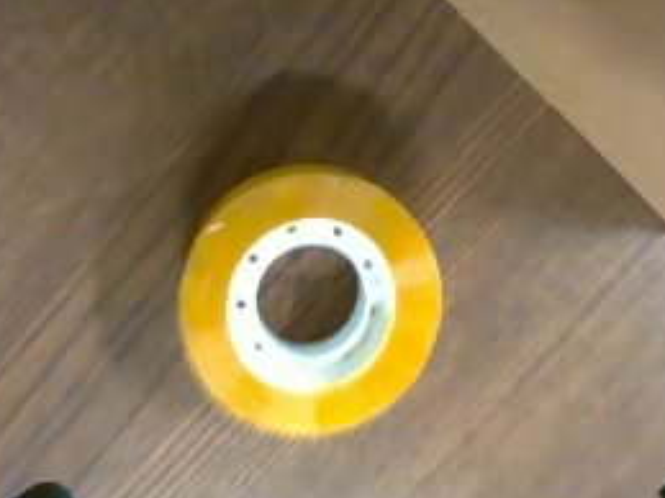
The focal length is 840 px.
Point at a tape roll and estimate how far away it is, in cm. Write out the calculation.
Position in the image: (314, 386)
Opposite edges: (310, 168), (310, 435)
Size in the image = 435 - 168 = 267 px
Real size ≈ 5.6 cm
Distance = focal length * real size / size in the image = 840 * 5.6 / 267 = 17.6 cm
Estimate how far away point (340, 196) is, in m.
0.17
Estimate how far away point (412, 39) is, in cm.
18.6
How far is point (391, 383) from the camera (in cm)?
17.8
